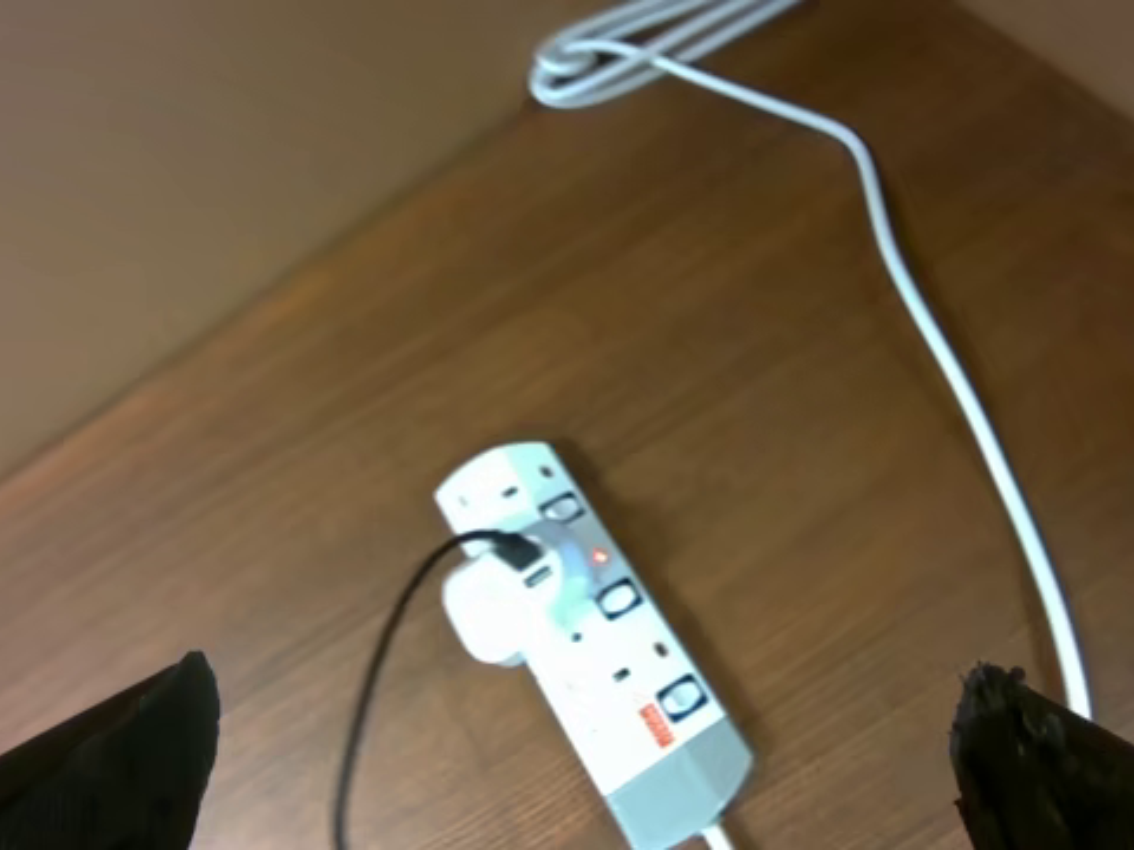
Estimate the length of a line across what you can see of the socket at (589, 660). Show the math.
Actual size ≈ 6.9 cm
Endpoints: (541, 692), (663, 611)
Apparent size = √((663 - 541)² + (692 - 611)²) = 146 px
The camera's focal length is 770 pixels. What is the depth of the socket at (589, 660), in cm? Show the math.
Depth = focal length · actual size / apparent size = 770 · 6.9 / 146 = 36.4 cm
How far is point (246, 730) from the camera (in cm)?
41.0
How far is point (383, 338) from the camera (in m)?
0.49
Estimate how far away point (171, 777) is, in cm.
8.5
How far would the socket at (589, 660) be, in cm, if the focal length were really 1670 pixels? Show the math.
Depth = focal length · actual size / apparent size = 1670 · 6.9 / 146 = 78.9 cm
